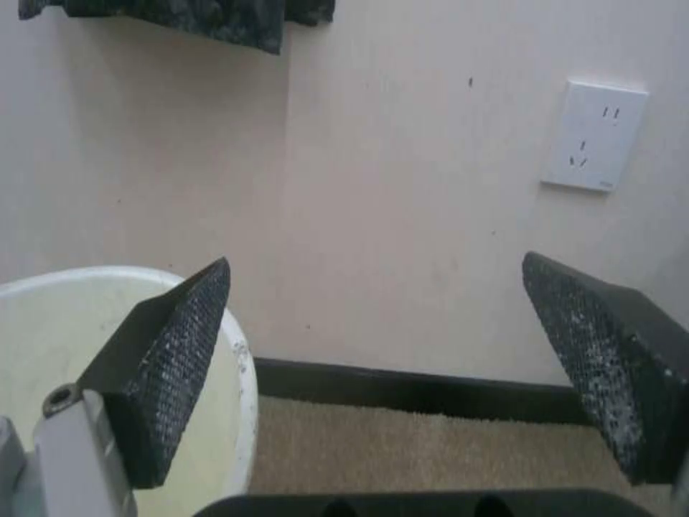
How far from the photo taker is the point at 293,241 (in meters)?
0.473

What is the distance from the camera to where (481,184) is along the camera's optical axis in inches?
16.91

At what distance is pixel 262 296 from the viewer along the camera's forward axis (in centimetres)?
50.8

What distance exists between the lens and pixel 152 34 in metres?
0.385

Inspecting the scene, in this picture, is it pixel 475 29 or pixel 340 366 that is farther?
pixel 340 366

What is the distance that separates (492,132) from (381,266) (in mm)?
185

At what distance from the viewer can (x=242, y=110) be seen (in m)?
0.413

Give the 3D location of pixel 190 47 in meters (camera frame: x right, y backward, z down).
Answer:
(-0.174, -0.389, -0.178)

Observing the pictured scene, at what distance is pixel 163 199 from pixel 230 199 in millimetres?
90

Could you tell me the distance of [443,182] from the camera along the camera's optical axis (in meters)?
0.430

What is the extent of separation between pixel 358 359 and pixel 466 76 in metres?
0.328

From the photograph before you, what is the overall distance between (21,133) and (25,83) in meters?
0.051

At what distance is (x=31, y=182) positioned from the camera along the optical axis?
45.4cm

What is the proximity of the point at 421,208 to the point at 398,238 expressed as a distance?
4.2cm

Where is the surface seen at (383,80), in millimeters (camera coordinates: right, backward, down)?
(42, -388, -149)

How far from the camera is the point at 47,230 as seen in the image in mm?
481

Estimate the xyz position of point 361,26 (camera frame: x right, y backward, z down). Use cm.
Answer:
(1.7, -36.9, -18.4)

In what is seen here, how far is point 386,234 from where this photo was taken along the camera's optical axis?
18.08 inches

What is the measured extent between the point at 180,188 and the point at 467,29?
374 millimetres
